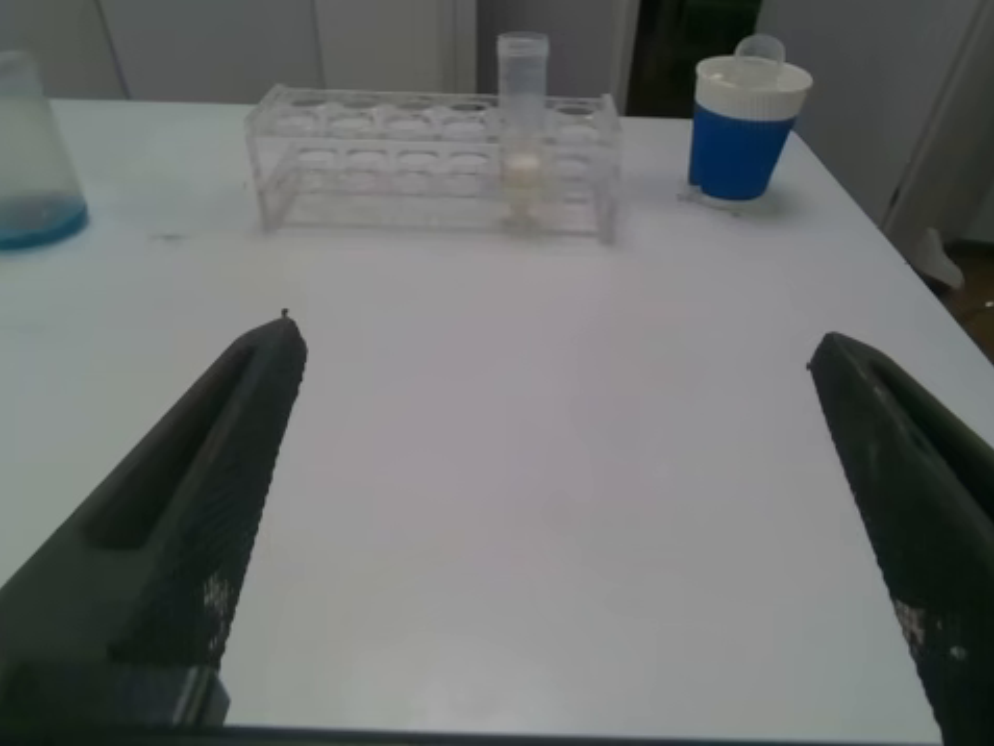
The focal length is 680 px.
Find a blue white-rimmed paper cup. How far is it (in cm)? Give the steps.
Pixel: (744, 117)
Endpoints: (694, 125), (788, 132)
Size in the image = sqrt((788 - 694)**2 + (132 - 125)**2) = 94 px
True size ~ 6.3 cm
Distance from the camera = focal length * true size / size in the image = 680 * 6.3 / 94 = 45.6 cm
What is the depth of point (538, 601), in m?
0.251
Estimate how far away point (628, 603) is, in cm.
25.2
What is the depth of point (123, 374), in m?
0.343
